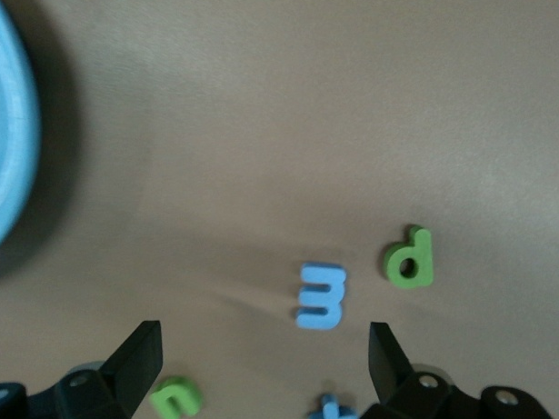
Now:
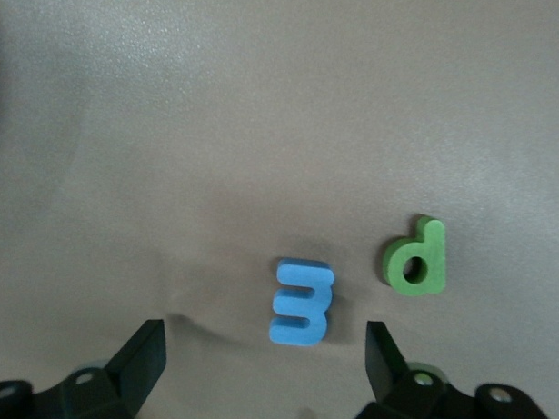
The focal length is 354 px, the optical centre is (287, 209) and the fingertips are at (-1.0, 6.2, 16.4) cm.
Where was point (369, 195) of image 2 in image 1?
[371, 210]
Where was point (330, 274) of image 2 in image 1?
[342, 273]
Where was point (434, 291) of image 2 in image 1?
[424, 284]
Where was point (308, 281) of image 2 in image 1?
[325, 279]
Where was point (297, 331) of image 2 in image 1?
[318, 318]
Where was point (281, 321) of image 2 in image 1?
[306, 310]
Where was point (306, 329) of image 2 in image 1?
[326, 316]
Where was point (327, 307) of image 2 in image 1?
[341, 299]
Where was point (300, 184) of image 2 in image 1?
[316, 204]
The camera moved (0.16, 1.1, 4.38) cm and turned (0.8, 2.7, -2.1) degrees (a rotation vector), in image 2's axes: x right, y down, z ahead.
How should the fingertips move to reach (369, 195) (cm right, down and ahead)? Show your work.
In image 1: (371, 210)
Lens distortion: small
Corrected for the turn = (371, 210) rotated by (-0.8, -2.7, 2.1) degrees = (353, 218)
Parallax in y = 218 − 195 = 23 px
Pixels from centre = 218 − 209 = 9 px
Depth = (focal length × move down − pixels from centre × move ahead) / parallax = (354 × 1.1 − 9 × 4.38) / 23 = (389.4 − 39.42) / 23 = 349.98 / 23 = 15.2 cm
Right of the camera = (x − centre x) × depth / focal length = (369 − 287) × 15.2 / 354 = 3.5 cm
Down from the camera = (y − centre y) × depth / focal length = (195 − 209) × 15.2 / 354 = -0.6 cm
From the fingertips = (right, down, depth) − fingertips = (3.5, -0.6, 15.2) − (-1.0, 6.2, 16.4) = (4.5, -6.8, -1.2) cm
Between the fingers? no
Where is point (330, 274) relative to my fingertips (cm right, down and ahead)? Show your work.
In image 1: (342, 273)
Lens distortion: small
Corrected for the turn = (342, 273) rotated by (-0.8, -2.7, 2.1) degrees = (323, 279)
Parallax in x = 323 − 330 = -7 px, too small to triangulate
Depth by eye ≈ 14.7 cm
Right of the camera = (x − centre x) × depth / focal length = (330 − 287) × 14.7 / 354 = 1.8 cm
Down from the camera = (y − centre y) × depth / focal length = (274 − 209) × 14.7 / 354 = 2.7 cm
From the fingertips = (right, down, depth) − fingertips = (1.8, 2.7, 14.7) − (-1.0, 6.2, 16.4) = (2.8, -3.5, -1.7) cm
Between the fingers? no
